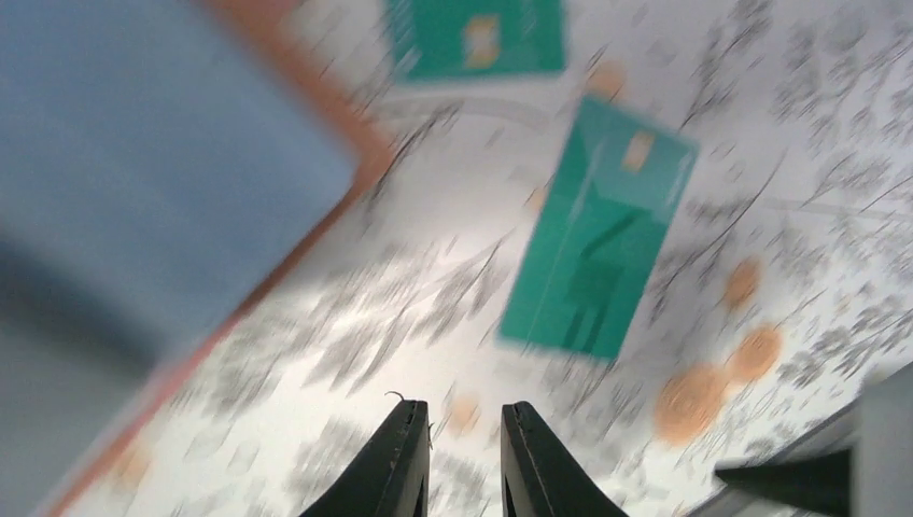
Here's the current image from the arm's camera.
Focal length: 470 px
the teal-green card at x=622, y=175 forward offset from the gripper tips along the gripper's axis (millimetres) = 83
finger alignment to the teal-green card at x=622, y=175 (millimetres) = 53 right / 30 up
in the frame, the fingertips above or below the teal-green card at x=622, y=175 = below
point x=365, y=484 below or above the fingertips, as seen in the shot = below
